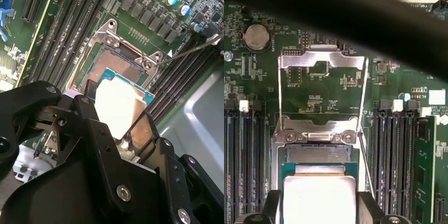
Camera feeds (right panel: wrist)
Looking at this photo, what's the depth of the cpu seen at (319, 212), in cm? Somewhere near 14.8 cm.
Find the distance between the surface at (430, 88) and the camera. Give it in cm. Roughly 22.4 cm.
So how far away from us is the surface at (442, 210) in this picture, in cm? Depth: 22.6 cm.
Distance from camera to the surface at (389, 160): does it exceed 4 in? Yes
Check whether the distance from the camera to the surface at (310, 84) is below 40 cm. Yes
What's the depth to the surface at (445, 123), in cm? Its depth is about 22.6 cm.
